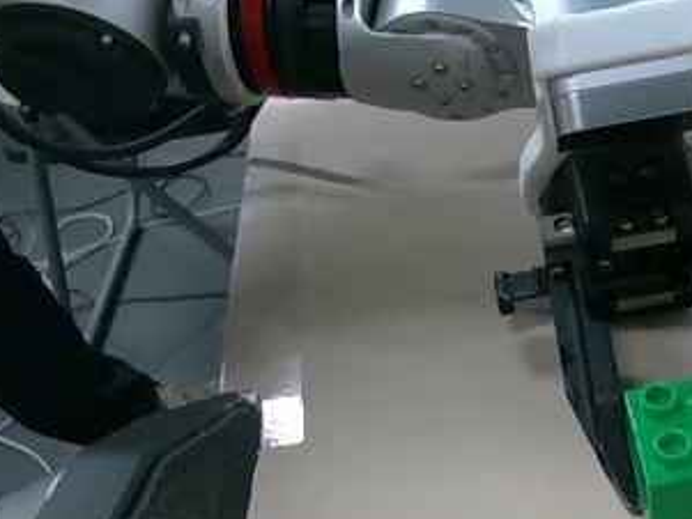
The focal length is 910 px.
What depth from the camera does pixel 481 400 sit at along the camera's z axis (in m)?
0.277

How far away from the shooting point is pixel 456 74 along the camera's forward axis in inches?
12.57

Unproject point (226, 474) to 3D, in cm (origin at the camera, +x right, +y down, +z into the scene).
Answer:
(-1.1, 2.1, 9.0)

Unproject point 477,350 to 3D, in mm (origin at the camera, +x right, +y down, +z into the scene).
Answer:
(43, 30, 292)

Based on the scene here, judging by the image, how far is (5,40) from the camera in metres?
0.338

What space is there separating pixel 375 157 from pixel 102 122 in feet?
0.358

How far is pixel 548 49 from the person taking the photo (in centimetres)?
23.7

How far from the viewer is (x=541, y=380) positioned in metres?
0.278

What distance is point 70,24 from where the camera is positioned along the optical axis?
332 millimetres

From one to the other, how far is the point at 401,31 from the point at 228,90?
0.240 ft

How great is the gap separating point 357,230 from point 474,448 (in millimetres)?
118

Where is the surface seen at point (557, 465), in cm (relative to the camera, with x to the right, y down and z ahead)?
(6.1, 5.9, 25.2)

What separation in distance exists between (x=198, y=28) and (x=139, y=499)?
0.942 feet

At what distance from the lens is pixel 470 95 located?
0.325m

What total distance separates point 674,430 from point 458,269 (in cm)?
12.8

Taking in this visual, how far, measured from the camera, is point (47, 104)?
36.7 centimetres

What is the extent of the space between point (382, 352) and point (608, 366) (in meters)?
0.081

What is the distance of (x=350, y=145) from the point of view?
408 mm
